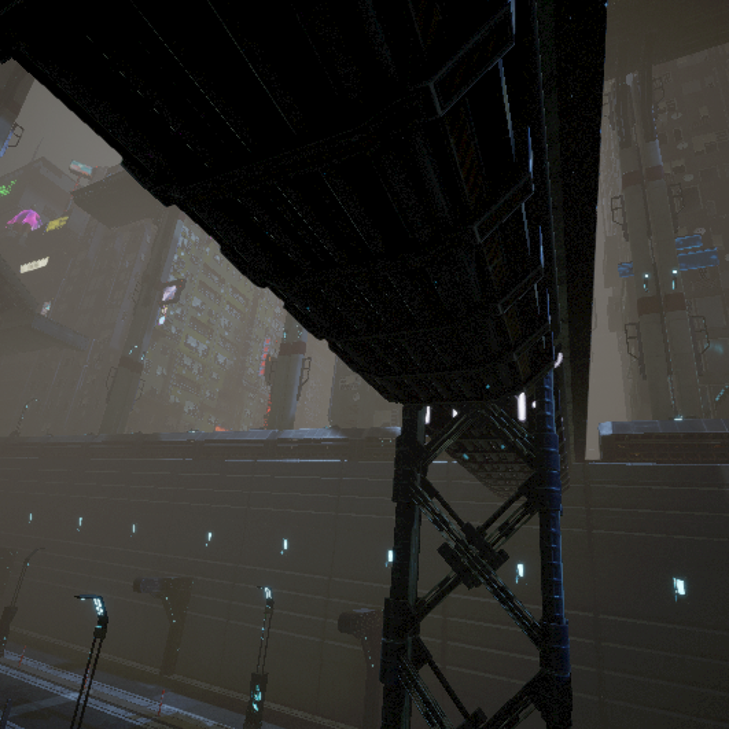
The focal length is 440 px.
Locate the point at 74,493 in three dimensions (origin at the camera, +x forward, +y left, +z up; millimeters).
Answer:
(32089, 21658, -9727)

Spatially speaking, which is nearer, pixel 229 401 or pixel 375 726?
pixel 375 726

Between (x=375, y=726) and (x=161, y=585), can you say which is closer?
(x=375, y=726)

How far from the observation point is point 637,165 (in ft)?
93.6

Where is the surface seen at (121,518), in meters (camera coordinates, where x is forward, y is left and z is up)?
(29.40, 16.71, -10.64)

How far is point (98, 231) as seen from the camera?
68.4m

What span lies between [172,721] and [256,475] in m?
12.0

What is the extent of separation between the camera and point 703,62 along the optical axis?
37.5 meters

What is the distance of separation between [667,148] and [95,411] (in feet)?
203

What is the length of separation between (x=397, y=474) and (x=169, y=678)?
74.9ft

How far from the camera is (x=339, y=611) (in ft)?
67.8

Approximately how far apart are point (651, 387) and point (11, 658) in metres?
37.5

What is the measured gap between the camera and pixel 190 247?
6310 centimetres

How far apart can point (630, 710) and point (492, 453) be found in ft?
41.7

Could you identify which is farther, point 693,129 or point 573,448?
point 693,129

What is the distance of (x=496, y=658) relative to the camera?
17310mm

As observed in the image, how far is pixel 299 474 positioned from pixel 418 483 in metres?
17.4

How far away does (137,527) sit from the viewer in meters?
28.5

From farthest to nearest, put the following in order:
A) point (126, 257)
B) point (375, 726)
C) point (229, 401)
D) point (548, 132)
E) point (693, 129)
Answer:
1. point (229, 401)
2. point (126, 257)
3. point (693, 129)
4. point (375, 726)
5. point (548, 132)

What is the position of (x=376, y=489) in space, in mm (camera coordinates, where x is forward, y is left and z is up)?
(22410, -626, -6552)

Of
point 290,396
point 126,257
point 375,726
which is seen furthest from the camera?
point 126,257

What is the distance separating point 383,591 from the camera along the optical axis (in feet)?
66.3

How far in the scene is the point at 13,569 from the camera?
31.7 metres
